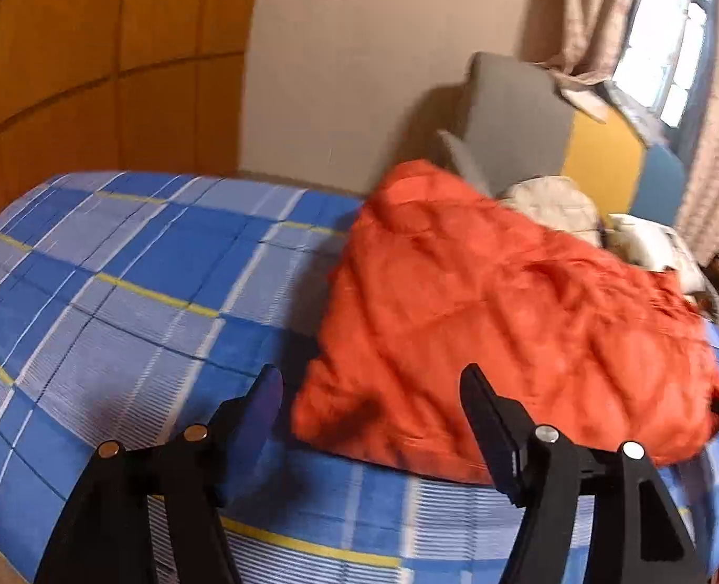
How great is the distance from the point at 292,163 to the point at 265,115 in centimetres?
27.5

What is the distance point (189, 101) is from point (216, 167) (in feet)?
1.309

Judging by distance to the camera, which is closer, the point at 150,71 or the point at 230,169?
the point at 150,71

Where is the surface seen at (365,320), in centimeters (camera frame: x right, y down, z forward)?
(0.3, 1.7, 18.7)

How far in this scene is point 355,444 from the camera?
0.169 meters

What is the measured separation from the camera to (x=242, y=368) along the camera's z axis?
0.229m

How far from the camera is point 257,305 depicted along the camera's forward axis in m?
0.276

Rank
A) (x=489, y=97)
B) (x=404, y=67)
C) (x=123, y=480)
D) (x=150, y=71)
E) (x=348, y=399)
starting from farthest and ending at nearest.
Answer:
(x=404, y=67), (x=489, y=97), (x=150, y=71), (x=348, y=399), (x=123, y=480)

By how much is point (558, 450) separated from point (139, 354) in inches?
10.77

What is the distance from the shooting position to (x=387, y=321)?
184 mm

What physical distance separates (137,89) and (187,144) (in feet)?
1.196

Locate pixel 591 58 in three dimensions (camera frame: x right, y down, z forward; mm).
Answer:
(814, -833, 693)

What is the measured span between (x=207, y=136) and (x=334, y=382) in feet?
4.252

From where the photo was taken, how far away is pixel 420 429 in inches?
6.24

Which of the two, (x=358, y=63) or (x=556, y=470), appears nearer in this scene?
(x=556, y=470)

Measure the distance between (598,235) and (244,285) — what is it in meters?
1.079

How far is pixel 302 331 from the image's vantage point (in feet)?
0.866

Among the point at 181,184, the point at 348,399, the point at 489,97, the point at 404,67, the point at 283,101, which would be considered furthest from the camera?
the point at 283,101

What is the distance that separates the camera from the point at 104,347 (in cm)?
20.9

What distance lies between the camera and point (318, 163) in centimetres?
142.0

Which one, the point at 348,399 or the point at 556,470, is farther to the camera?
the point at 348,399

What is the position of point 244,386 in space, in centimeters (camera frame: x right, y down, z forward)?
(-8.3, 6.9, 21.8)

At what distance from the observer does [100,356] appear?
0.663 ft
